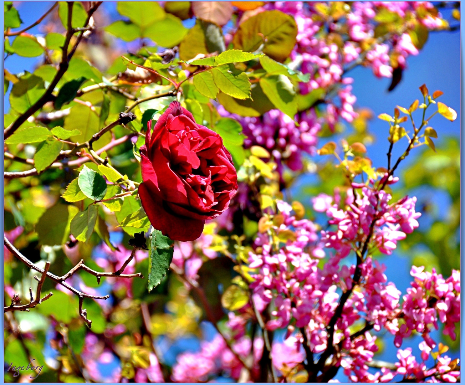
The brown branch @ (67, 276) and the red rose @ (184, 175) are 9.6 cm apart.
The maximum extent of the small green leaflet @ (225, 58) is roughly 4.6 cm.
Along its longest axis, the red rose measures 7.8 cm.
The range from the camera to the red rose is 36.7 cm.
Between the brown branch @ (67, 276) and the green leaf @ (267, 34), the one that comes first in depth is the brown branch.
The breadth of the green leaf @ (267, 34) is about 5.0 cm.
